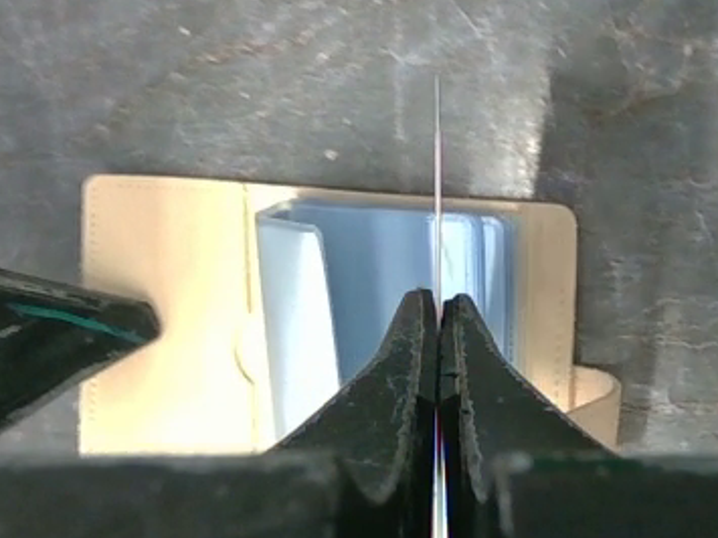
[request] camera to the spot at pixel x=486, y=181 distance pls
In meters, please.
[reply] Close to 0.204 m.
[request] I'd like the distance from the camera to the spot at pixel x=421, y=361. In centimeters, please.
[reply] Maybe 11.0 cm.
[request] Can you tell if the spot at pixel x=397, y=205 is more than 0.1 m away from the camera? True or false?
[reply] true
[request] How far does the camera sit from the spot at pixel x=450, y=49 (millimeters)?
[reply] The camera is 202 mm from the spot at pixel x=450, y=49.
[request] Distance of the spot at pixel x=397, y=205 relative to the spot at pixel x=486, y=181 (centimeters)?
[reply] roughly 2.5 cm
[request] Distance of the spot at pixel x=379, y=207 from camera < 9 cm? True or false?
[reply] false
